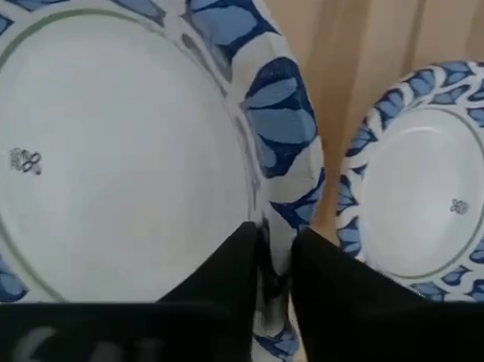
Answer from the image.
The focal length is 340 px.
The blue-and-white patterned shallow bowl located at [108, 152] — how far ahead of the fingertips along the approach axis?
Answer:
74 millimeters
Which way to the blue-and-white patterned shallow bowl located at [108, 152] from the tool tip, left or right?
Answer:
left
